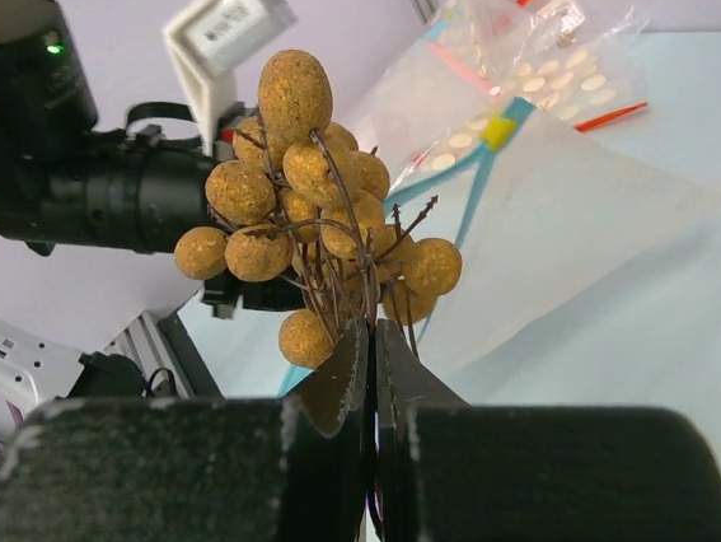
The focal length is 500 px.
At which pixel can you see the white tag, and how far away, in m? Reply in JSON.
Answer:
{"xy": [224, 24], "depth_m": 0.205}

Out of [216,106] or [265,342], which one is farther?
[265,342]

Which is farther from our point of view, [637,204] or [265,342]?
[265,342]

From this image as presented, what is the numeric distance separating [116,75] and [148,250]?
1.780 feet

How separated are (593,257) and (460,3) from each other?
429 millimetres

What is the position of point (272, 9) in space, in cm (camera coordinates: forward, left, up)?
(20.8, 3.7, 11.0)

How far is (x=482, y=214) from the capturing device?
1.616 feet

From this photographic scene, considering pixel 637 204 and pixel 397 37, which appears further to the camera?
pixel 397 37

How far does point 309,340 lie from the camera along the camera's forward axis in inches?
7.16

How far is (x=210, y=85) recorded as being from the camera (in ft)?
0.695

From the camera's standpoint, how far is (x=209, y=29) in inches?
8.06

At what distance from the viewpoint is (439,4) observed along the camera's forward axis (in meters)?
0.717

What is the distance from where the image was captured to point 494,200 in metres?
0.495

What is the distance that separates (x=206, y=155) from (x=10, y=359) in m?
0.366

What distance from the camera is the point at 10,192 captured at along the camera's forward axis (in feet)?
0.808

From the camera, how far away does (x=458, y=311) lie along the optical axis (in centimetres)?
45.0

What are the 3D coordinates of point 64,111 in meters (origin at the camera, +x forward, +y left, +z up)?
(0.224, 0.133, 0.072)

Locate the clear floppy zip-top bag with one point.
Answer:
[561, 222]
